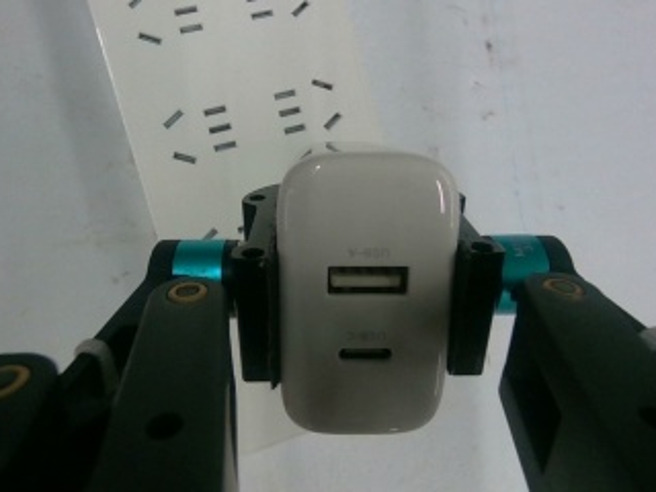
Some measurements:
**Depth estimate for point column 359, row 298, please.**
around 0.078 m

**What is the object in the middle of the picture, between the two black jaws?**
It is a white charger with a USB-A port and a USB-C port.

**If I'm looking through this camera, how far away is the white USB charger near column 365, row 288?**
around 0.078 m

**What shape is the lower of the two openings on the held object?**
A thin slot with rounded ends

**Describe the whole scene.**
A black gripper with teal parts is holding a white USB charger with its two ports facing the camera. Behind it is a pale, slightly marked surface with a white sheet that has groups of short dark dashes on it.

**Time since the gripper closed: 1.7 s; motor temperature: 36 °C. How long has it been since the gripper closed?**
It has been 1.7 s since the gripper closed.

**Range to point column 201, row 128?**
around 0.151 m

